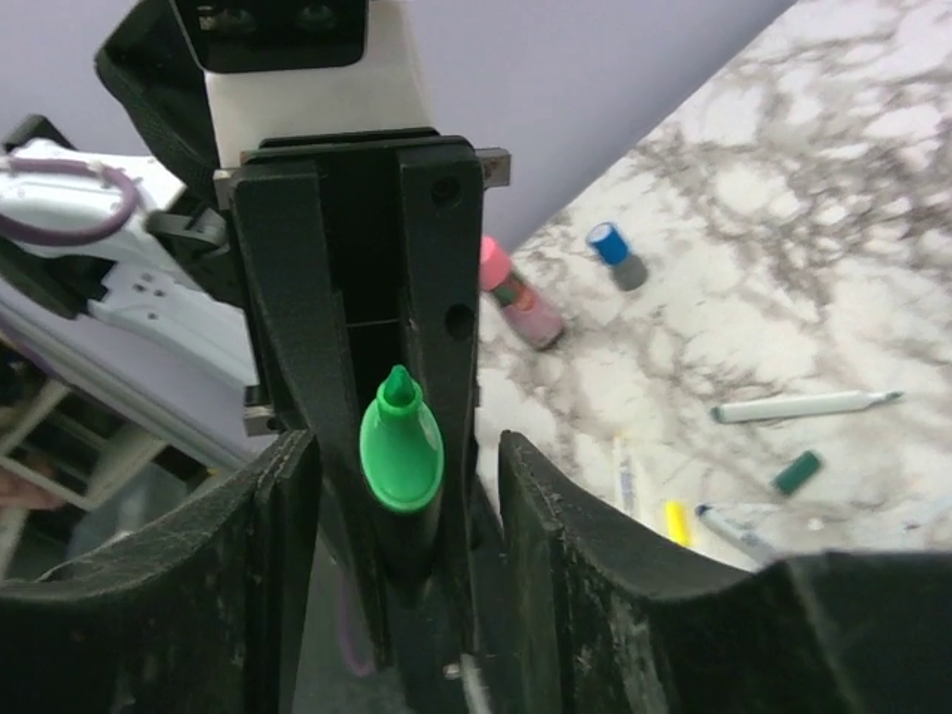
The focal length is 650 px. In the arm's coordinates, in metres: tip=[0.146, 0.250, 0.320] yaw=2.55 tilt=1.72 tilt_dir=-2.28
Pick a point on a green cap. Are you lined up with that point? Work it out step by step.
Green cap: at (402, 445)
Spot straight below the gripper: (447, 476)
Error right in the image ≈ 0.012 m, ignoring height (the point only appears left of the landing spot because of the viewpoint)
Error up in the image ≈ -0.018 m, ignoring height (the point only appears above the landing spot because of the viewpoint)
Image right, in the arm's axes = (cos(yaw), sin(yaw)) = (cos(2.55), sin(2.55)) = (-0.830, 0.558)
Image up, in the arm's axes = (-sin(yaw), cos(yaw)) = (-0.558, -0.830)
Move = error right * image right + error up * image up = 0.012 * (-0.830, 0.558) + (-0.018) * (-0.558, -0.830) = (0.000, 0.022) m
New position = tip + move = (0.146, 0.250) + (0.000, 0.022) = (0.146, 0.272) m
Length of the move = sqrt(0.000^2 + 0.022^2) = 0.022 m
Lined up (within 0.02 m)? 0.022 >= 0.02, so no
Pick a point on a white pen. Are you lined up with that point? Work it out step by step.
White pen: at (780, 408)
Spot straight below the gripper: (447, 476)
Error right in the image ≈ 0.072 m
Error up in the image ≈ 0.206 m
Image right, in the arm's axes = (cos(yaw), sin(yaw)) = (cos(2.55), sin(2.55)) = (-0.830, 0.558)
Image up, in the arm's axes = (-sin(yaw), cos(yaw)) = (-0.558, -0.830)
Move = error right * image right + error up * image up = 0.072 * (-0.830, 0.558) + 0.206 * (-0.558, -0.830) = (-0.175, -0.131) m
New position = tip + move = (0.146, 0.250) + (-0.175, -0.131) = (-0.029, 0.119) m
Length of the move = sqrt((-0.175)^2 + (-0.131)^2) = 0.219 m
Lined up (within 0.02 m)? 0.219 >= 0.02, so no
